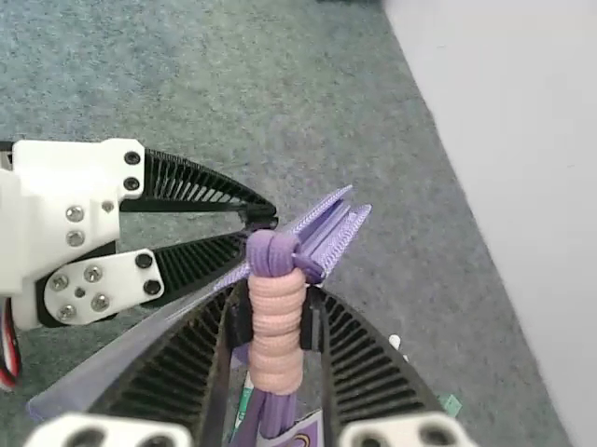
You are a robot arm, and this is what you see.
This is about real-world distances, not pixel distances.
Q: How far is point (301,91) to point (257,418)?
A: 387 mm.
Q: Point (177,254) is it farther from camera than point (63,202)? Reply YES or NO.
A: YES.
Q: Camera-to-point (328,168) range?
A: 444 mm.
